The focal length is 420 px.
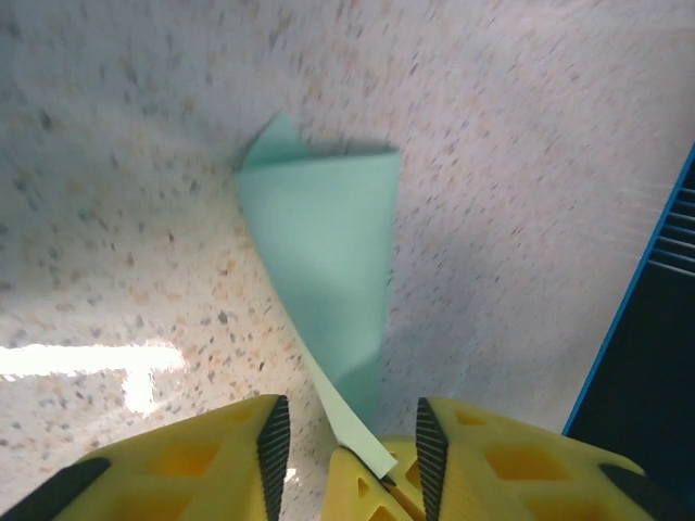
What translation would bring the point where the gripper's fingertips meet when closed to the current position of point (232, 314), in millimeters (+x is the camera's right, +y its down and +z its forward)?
(-40, -16, 49)

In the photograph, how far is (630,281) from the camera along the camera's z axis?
0.55 m

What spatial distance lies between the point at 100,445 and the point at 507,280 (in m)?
0.24

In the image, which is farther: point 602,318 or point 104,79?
point 602,318

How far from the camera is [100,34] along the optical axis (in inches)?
3.64

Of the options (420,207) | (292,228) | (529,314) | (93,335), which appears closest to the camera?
(93,335)

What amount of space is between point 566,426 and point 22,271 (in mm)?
697

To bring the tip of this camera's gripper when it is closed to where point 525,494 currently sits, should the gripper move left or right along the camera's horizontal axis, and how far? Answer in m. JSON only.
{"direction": "right", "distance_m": 0.022}

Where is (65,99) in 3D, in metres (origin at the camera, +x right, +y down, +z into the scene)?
(-0.062, -0.035, 0.092)

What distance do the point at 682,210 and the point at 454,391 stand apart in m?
0.53

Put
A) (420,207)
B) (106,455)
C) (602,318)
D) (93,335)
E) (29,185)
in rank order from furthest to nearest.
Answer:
(602,318) → (420,207) → (93,335) → (29,185) → (106,455)

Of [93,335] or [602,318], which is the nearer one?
[93,335]

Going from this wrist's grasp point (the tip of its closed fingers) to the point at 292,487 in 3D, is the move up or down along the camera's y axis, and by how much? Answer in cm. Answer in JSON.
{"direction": "down", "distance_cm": 7.3}

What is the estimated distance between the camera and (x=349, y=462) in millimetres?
163

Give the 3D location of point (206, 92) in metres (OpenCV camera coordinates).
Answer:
(-0.037, -0.045, 0.112)

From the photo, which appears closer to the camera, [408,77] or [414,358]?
[408,77]

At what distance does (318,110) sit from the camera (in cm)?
13.8

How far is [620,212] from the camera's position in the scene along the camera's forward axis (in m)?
0.41

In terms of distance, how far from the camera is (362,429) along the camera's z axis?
0.528 ft

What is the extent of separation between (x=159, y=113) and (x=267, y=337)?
0.276 ft

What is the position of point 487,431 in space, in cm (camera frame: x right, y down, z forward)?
(2.4, 2.9, 7.2)

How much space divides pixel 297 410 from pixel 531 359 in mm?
272

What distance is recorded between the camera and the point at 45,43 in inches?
3.42

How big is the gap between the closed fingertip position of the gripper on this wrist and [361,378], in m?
0.11

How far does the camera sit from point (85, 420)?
0.12 m

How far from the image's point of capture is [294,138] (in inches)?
5.32
